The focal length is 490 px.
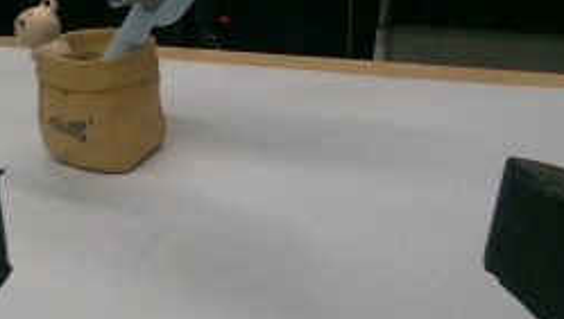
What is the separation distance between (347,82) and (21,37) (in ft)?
0.894

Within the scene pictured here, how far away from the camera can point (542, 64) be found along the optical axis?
1628 millimetres

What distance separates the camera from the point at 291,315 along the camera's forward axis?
0.209 meters

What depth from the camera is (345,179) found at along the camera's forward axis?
303 mm

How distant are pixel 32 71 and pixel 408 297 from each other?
17.33 inches

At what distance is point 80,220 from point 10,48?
1.332 feet

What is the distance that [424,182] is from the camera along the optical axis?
0.991 feet

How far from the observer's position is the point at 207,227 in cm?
26.0

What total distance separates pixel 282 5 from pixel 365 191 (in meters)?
1.556

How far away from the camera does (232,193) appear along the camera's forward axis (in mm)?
289

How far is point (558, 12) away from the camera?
61.78 inches

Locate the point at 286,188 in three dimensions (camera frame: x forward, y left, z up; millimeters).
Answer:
(295, -2, -17)

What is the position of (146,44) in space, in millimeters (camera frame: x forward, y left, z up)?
(290, 83, 70)

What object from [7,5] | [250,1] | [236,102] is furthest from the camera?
[250,1]

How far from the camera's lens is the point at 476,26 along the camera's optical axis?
164.8cm

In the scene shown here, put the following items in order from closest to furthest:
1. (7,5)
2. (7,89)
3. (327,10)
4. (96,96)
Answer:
(96,96) < (7,89) < (7,5) < (327,10)

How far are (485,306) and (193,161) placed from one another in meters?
0.185

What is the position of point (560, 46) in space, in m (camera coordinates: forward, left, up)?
(1.588, -0.807, 0.334)

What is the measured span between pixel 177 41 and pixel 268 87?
1471mm

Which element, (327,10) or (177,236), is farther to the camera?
(327,10)

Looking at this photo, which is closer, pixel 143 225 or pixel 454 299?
pixel 454 299

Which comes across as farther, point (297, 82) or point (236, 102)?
point (297, 82)

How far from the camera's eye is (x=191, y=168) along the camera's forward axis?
31.5 cm
